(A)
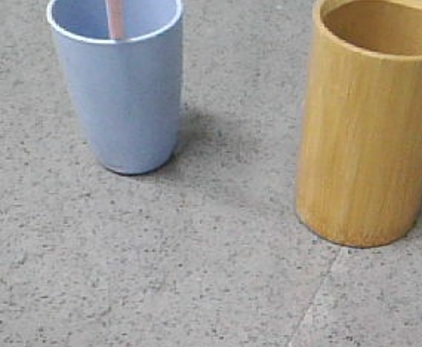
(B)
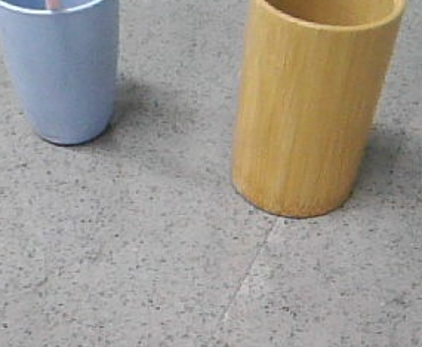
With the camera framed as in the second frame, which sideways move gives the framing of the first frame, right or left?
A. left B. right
A. left
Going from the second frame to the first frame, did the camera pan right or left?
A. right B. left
B. left
